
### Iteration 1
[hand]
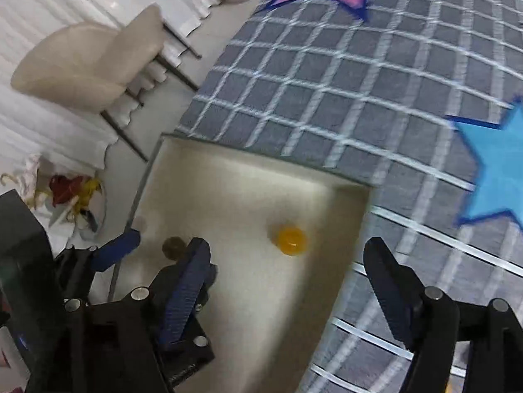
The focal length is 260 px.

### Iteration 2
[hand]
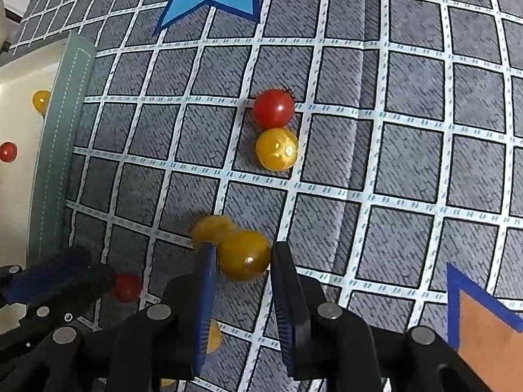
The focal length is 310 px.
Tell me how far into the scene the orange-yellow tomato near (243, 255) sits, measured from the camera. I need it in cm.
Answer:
11.8
